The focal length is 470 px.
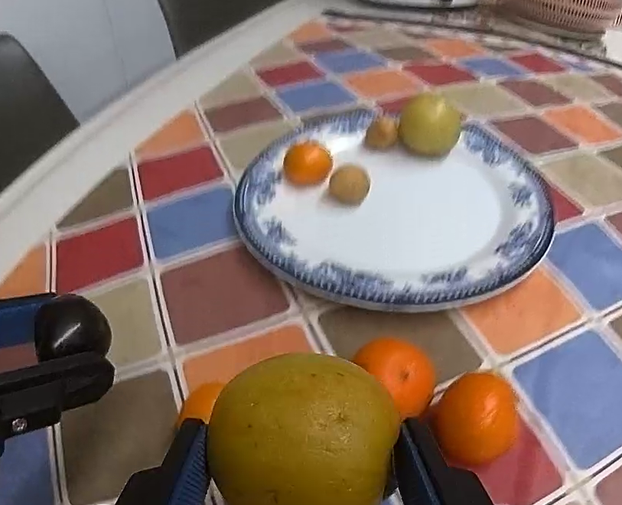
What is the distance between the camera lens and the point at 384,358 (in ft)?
0.64

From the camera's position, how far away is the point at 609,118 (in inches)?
16.45

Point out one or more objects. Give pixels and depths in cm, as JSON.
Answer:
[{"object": "large yellow-green citrus", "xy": [304, 445], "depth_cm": 10.1}]

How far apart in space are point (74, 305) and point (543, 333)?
227 millimetres

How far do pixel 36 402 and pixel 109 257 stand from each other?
21.4 centimetres

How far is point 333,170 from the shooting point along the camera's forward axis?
0.35 m

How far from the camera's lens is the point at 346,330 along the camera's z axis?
0.25 metres

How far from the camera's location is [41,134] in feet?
2.41

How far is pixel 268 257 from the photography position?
27.1 cm

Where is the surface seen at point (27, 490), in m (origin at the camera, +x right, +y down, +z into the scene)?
(-0.145, 0.117, 0.186)

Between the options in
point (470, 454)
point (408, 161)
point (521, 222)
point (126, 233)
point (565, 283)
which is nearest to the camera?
point (470, 454)

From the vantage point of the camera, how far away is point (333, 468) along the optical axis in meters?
0.10

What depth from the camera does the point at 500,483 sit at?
17.7 centimetres

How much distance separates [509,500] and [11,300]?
0.21 meters

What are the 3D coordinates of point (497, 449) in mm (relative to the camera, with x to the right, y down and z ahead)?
(76, 78, 168)

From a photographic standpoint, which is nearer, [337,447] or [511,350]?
[337,447]

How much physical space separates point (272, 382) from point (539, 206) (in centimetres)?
25.2

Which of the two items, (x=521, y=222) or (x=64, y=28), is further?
(x=64, y=28)
